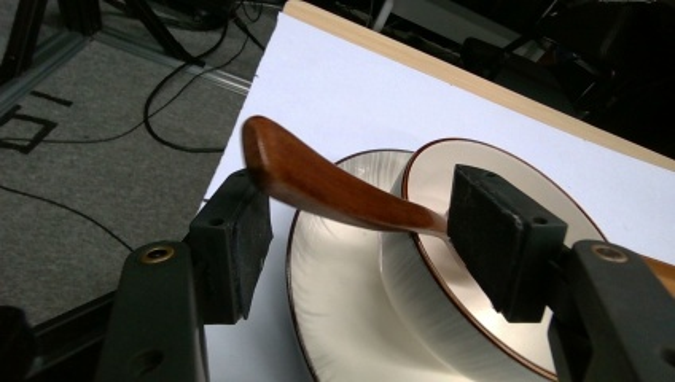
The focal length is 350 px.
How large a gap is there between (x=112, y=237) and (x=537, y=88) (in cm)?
127.9

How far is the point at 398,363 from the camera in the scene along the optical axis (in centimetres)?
15.5

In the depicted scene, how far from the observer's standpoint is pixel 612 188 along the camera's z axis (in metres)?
0.378

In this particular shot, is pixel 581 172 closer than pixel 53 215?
Yes

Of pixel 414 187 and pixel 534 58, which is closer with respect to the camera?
pixel 414 187

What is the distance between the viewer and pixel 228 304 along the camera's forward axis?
7.6 centimetres

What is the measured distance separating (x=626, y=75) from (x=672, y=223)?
0.780 metres

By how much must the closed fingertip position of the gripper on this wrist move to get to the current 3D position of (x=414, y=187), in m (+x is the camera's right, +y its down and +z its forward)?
(0.026, -0.004, 0.051)

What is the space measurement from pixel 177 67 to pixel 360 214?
132.9 cm

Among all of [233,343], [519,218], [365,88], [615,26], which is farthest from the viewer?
[615,26]

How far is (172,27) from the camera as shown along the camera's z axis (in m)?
1.343

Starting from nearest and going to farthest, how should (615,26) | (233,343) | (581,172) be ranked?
(233,343) < (581,172) < (615,26)

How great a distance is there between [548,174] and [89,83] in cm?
120.5

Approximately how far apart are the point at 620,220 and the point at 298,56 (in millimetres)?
349

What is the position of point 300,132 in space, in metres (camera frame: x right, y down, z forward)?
(-0.026, -0.041, 0.243)

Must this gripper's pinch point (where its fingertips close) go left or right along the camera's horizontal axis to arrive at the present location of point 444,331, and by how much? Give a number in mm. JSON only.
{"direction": "right", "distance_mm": 27}

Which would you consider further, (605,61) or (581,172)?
(605,61)

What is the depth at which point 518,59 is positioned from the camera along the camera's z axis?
4.004ft

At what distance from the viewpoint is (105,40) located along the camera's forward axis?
1.153m

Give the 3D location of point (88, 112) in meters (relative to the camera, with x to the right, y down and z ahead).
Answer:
(-0.698, -0.222, 0.959)

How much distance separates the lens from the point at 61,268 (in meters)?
0.707

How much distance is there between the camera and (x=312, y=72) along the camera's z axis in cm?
29.4

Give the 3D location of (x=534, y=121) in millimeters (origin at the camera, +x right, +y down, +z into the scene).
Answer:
(233, -82, 407)

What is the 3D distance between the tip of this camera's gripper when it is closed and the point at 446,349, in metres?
0.062

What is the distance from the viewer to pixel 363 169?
200 millimetres

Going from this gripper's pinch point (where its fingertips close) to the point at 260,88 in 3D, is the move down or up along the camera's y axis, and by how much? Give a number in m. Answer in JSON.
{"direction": "up", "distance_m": 0.079}

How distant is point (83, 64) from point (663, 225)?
1392mm
